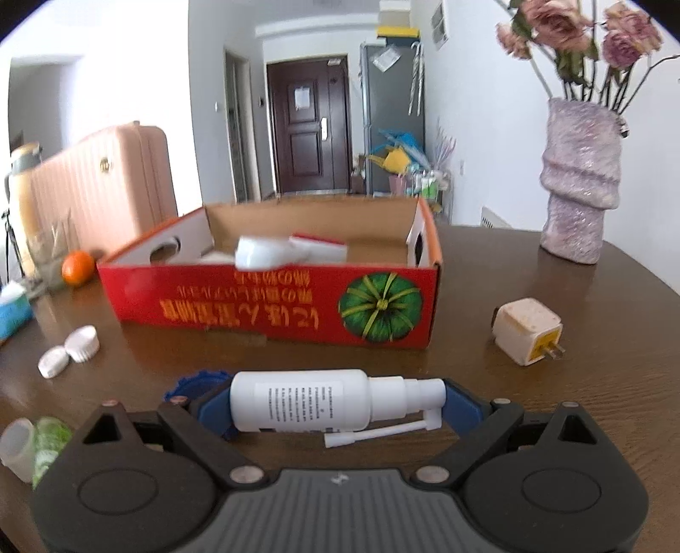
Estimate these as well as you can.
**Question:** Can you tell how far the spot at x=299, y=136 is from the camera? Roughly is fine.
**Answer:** Roughly 407 cm from the viewpoint.

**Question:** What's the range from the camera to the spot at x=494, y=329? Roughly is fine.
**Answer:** About 23 cm.

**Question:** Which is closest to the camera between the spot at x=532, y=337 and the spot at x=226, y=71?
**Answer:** The spot at x=532, y=337 is closest.

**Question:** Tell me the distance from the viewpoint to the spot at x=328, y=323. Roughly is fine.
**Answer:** Somewhere near 23 cm.

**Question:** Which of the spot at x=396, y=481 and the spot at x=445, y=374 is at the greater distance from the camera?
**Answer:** That's the spot at x=445, y=374.

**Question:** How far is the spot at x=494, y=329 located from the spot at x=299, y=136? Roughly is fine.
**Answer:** They're about 463 cm apart.

